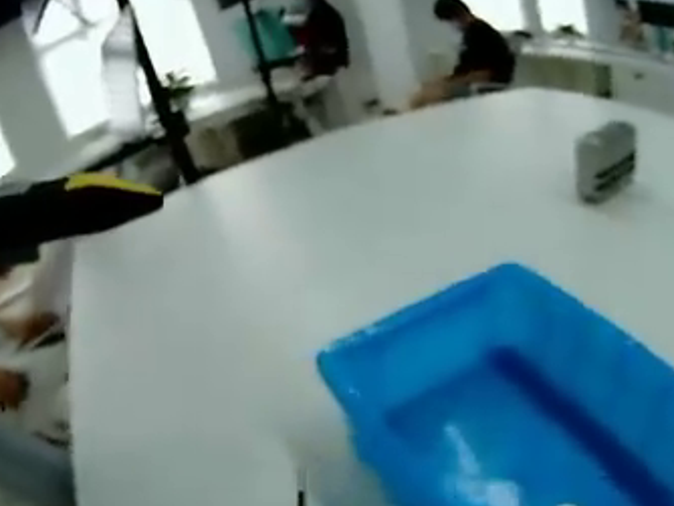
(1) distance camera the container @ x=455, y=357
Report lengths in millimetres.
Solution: 218
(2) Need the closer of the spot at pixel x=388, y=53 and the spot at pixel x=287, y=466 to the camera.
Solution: spot at pixel x=287, y=466
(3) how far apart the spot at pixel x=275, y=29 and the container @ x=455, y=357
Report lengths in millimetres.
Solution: 1852
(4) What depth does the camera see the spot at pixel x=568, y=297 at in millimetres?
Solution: 185
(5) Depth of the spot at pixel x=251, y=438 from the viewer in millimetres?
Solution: 212
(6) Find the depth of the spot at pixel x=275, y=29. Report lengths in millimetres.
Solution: 1704
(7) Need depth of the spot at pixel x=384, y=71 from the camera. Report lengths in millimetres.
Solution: 3779
